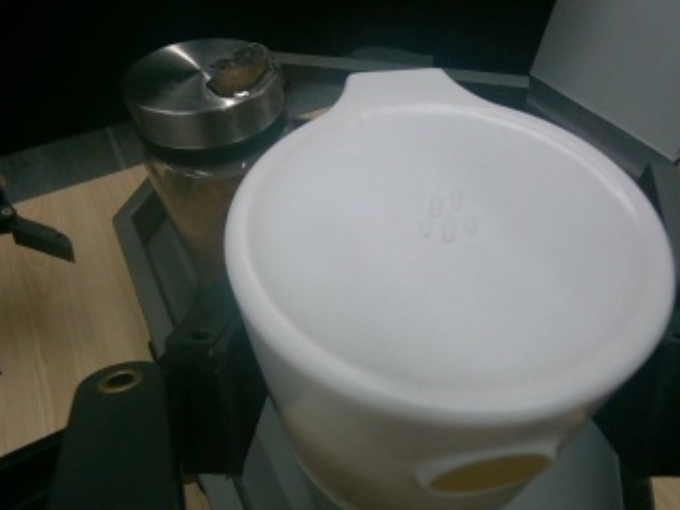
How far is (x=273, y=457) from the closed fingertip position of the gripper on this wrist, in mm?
111

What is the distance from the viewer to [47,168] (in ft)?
4.809

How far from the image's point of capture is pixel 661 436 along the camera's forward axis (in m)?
0.068

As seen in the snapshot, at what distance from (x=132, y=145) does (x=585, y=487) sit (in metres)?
1.628

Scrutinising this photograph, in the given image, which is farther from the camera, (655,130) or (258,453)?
(655,130)

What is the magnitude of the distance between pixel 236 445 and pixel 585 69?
186.2 cm

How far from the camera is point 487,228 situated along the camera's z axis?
0.224 feet

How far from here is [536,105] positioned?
172.7 centimetres

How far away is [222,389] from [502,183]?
0.180 ft

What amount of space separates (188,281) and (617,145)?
5.579ft

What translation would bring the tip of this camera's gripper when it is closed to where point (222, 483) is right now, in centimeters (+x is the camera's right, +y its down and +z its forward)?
(-5.8, 7.2, 5.1)

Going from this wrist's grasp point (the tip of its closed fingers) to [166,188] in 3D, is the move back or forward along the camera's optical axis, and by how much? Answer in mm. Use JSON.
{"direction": "forward", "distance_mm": 67}

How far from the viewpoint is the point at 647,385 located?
67mm

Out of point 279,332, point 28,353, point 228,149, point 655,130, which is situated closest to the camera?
point 279,332

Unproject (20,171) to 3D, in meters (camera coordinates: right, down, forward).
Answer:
(-0.961, -0.254, 1.464)

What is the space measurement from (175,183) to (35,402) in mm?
262

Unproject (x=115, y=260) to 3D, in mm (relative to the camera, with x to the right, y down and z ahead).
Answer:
(-199, 5, 428)

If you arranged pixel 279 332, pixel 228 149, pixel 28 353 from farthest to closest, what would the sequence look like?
1. pixel 28 353
2. pixel 228 149
3. pixel 279 332

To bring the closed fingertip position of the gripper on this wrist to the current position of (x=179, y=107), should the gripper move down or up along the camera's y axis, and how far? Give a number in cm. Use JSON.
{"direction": "up", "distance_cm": 5.4}

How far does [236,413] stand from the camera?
7.5 centimetres

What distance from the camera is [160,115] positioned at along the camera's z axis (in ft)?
0.504

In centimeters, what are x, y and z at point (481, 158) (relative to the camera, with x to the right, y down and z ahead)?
(2.4, -1.7, 7.8)

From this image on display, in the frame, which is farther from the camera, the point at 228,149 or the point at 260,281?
the point at 228,149

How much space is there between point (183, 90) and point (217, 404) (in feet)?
0.399

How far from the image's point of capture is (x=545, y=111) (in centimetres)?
168.7

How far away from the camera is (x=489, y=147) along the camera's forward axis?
0.079m

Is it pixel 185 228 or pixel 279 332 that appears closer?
pixel 279 332
